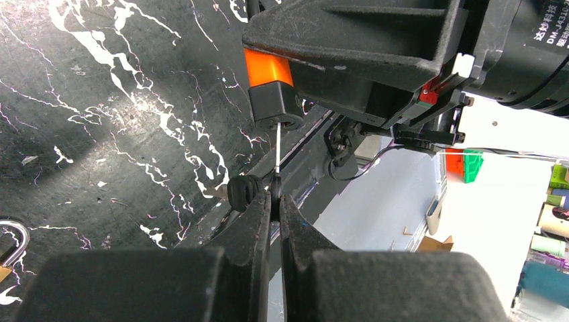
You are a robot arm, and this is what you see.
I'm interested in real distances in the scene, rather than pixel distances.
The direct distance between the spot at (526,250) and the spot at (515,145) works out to 2.40 m.
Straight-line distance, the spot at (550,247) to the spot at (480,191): 0.61 m.
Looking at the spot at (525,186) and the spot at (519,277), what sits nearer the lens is the spot at (519,277).
